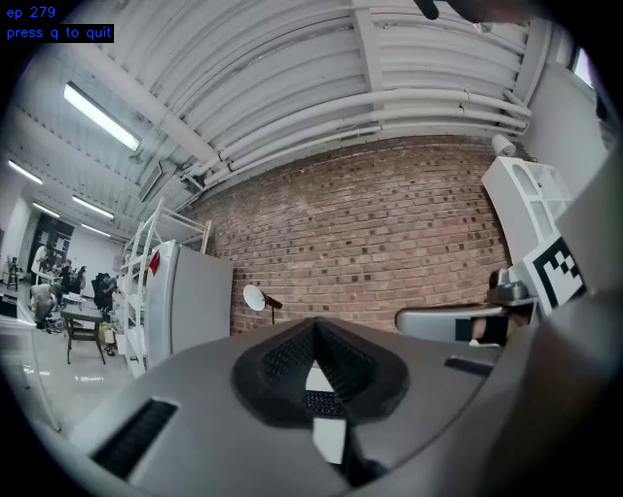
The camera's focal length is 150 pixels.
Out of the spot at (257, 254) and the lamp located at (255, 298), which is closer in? The lamp located at (255, 298).
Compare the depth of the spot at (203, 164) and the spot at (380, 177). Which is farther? The spot at (203, 164).
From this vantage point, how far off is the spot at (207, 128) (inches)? 45.4 in.
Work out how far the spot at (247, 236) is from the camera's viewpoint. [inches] 51.1 in.
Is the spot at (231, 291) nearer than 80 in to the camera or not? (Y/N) Y.
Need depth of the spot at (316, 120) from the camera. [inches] 43.0 in.
